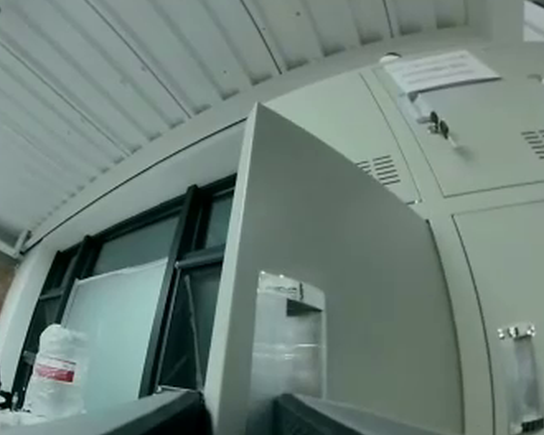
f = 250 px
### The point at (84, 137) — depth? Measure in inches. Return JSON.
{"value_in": 73.8}

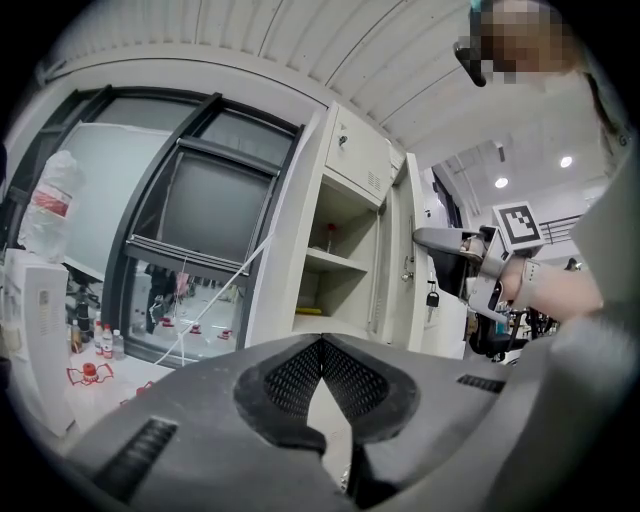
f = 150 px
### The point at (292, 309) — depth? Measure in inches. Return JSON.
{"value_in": 12.4}

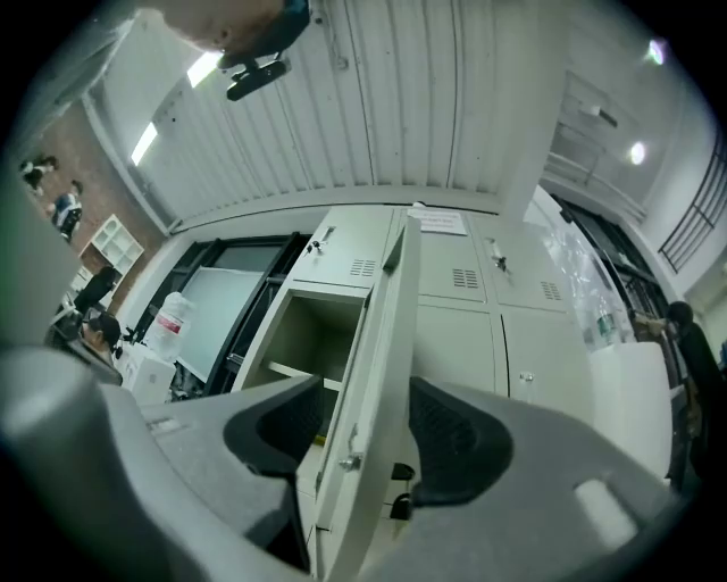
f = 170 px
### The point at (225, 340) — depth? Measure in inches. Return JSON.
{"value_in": 46.7}

